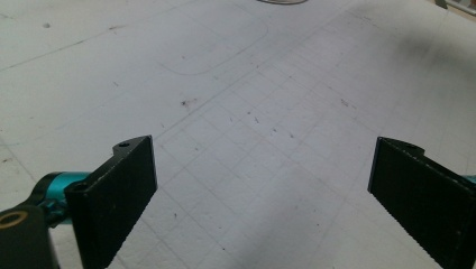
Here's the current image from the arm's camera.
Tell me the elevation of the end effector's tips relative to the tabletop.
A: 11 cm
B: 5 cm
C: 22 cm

B

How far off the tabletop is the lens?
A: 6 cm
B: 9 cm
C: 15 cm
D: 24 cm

C

